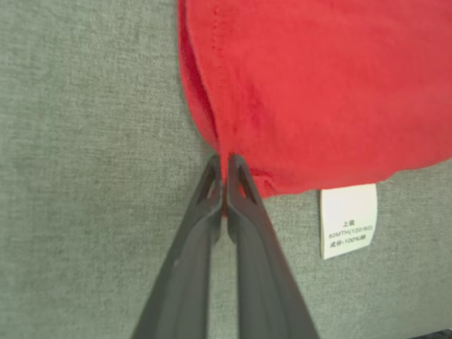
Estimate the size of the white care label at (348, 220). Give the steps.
Real span ≈ 2.7 cm
Opposite edges: (347, 187), (350, 252)
Apparent span = √((350 - 347)² + (252 - 187)²) = 65 px
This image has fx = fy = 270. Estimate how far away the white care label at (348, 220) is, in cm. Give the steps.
Depth = focal length × real span / apparent span = 270 × 2.7 / 65 = 11.2 cm
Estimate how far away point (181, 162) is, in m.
0.094
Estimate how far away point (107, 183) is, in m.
0.088
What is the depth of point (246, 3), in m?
0.104
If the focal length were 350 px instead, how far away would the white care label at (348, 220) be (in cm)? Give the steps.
Depth = focal length × real span / apparent span = 350 × 2.7 / 65 = 14.5 cm
